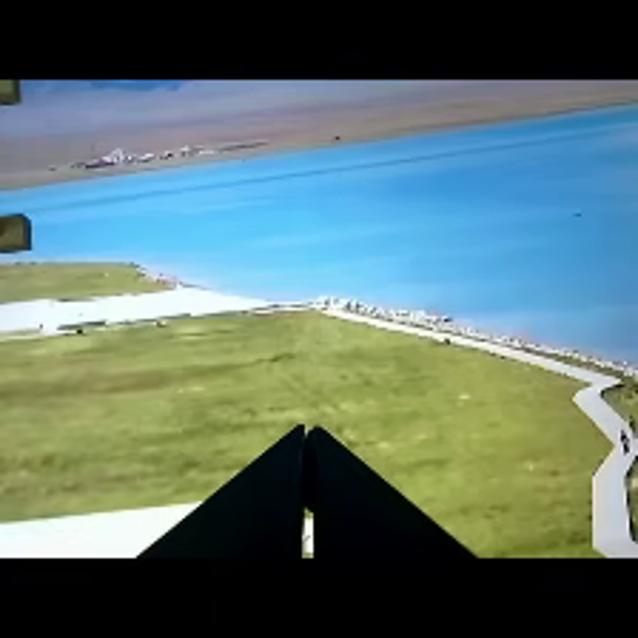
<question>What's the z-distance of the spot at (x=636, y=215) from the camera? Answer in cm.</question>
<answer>44.2 centimeters</answer>
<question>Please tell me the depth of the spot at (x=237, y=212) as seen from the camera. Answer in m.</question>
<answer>0.436 meters</answer>
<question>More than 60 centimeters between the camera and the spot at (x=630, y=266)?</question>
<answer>no</answer>
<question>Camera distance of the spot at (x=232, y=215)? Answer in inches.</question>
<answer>17.2 inches</answer>
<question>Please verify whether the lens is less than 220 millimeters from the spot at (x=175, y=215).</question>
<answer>no</answer>
